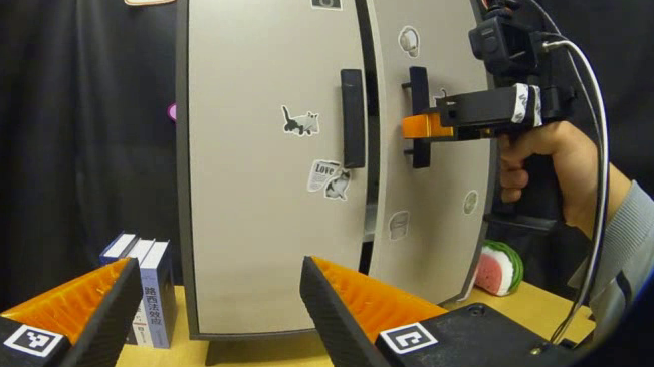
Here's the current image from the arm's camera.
[request] Find the distance between the shoe cabinet located at x=279, y=107 and the camera. Answer in cm.
[reply] The camera is 41.3 centimetres from the shoe cabinet located at x=279, y=107.
[request] Which one is less deep in the scene, the surface at x=129, y=124 or the surface at x=416, y=49?
[reply] That's the surface at x=416, y=49.
[request] depth of the surface at x=87, y=113
Answer in cm.
[reply] I'd estimate 68.2 centimetres.
